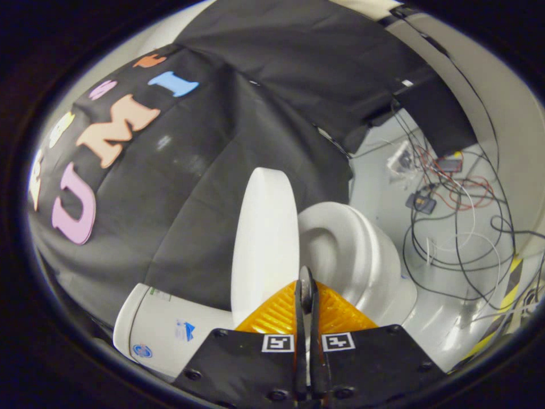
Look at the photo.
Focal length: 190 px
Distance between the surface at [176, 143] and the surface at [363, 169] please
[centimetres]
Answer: 87.8 centimetres
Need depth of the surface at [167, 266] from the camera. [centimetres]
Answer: 58.3 centimetres
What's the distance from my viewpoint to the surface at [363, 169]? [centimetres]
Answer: 84.2 centimetres
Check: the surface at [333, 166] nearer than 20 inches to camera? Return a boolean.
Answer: false
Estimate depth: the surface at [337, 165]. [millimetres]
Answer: 991 millimetres
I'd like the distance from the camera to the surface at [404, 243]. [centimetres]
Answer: 42.3 centimetres
